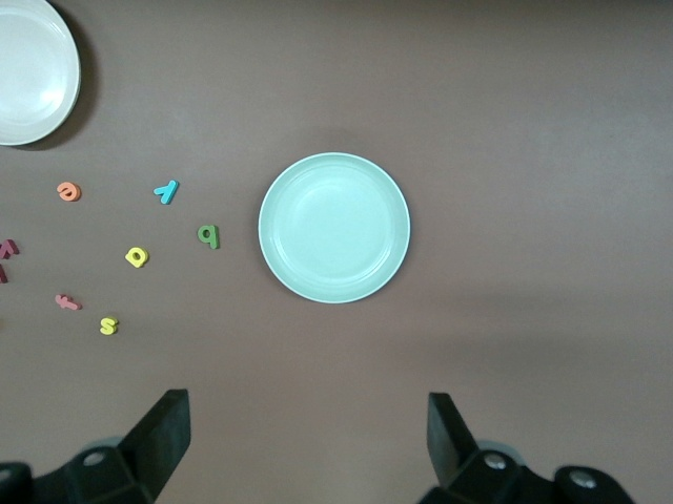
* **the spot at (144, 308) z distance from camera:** 58.2 centimeters.
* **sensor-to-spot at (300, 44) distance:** 52.9 centimeters.
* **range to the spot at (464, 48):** 52.6 centimeters.
